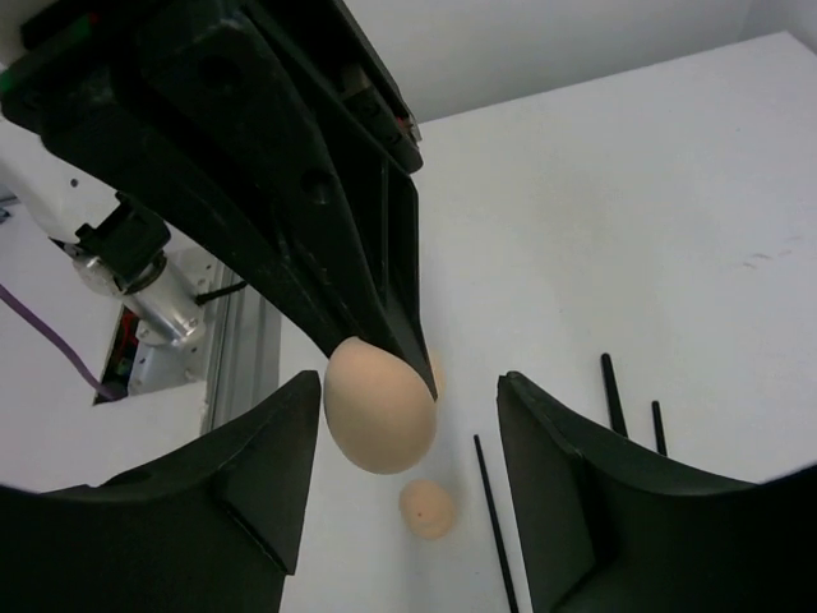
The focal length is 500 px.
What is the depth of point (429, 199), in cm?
61.2
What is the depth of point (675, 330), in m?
0.45
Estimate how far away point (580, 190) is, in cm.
56.9
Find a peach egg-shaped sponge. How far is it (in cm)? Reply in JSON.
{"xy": [378, 402], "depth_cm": 13.5}
